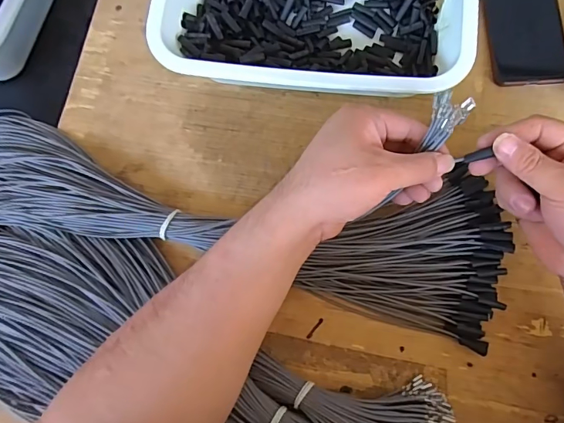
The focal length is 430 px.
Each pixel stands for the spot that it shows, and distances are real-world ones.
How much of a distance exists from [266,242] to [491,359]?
23.5cm

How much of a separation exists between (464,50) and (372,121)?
127 mm

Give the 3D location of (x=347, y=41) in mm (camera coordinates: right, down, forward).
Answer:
(70, -178, 443)

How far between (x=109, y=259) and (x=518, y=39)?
0.451 m

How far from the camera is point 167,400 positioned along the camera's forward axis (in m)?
0.292

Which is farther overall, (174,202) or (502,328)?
(174,202)

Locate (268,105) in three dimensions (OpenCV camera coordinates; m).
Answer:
(-0.012, -0.110, 0.450)

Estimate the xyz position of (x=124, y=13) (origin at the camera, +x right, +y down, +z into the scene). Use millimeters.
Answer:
(-169, -217, 495)

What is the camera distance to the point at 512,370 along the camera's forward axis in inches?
14.32

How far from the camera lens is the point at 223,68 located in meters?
0.404

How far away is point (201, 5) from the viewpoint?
454 mm

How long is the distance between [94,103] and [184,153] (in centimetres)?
11.2

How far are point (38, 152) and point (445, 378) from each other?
437 millimetres

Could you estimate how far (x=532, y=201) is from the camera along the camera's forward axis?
11.98 inches

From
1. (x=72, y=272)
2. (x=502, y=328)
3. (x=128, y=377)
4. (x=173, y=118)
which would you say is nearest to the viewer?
(x=128, y=377)

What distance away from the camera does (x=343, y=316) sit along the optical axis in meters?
0.398

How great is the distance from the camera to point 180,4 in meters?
0.426

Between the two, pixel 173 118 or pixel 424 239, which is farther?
pixel 173 118

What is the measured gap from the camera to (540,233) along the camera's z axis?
317mm

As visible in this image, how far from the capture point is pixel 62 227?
0.427 m

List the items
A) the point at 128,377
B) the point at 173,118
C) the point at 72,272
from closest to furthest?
the point at 128,377, the point at 72,272, the point at 173,118

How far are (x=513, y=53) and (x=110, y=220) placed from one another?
1.387 ft
